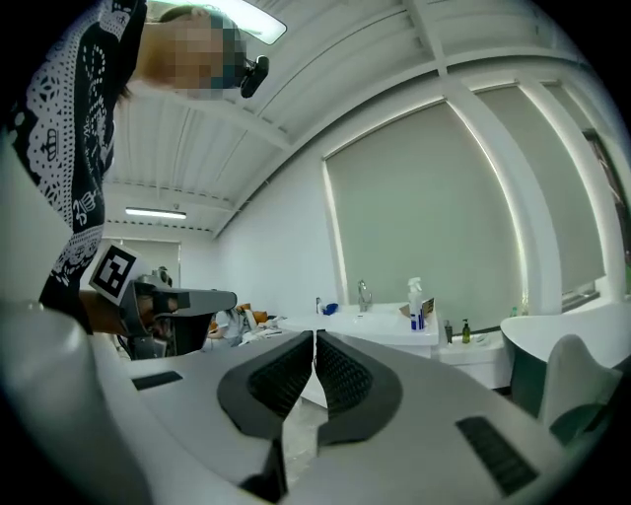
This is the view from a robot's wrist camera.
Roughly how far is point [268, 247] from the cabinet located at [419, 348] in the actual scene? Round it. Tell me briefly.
Straight line: 2.0 m.
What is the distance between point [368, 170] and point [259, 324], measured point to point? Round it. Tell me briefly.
Roughly 2.1 m.
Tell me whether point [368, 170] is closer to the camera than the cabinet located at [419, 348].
No.
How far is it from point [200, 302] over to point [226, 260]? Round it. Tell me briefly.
My estimate is 3.7 m.
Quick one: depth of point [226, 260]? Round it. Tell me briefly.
Estimated at 3.2 m.
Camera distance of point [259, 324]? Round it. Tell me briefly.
The depth is 1.6 m.
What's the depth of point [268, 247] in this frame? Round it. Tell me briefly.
2.1 m.
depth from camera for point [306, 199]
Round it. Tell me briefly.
Somewhere near 1.6 m.
